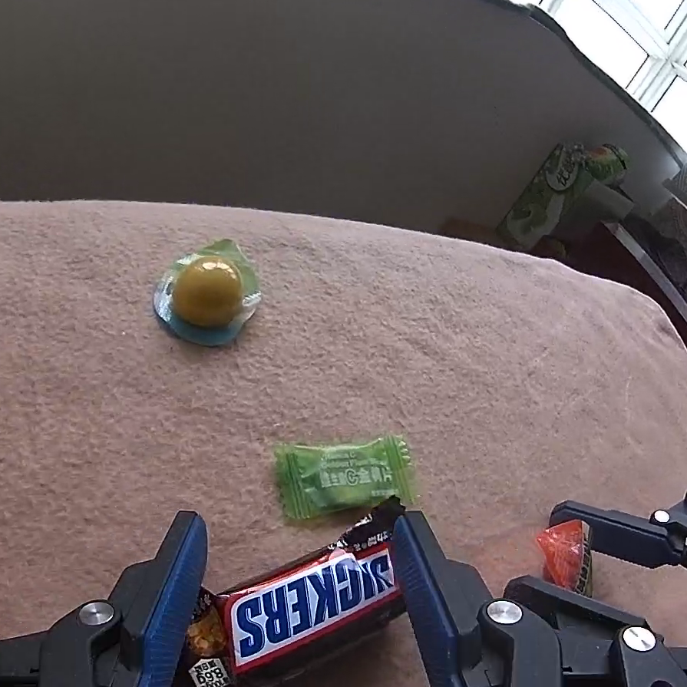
In this photo, the way the green wrapped candy must go, left or right, to reach the yellow jelly cup is left.
Vertical direction in the photo, the yellow jelly cup to the green wrapped candy: down.
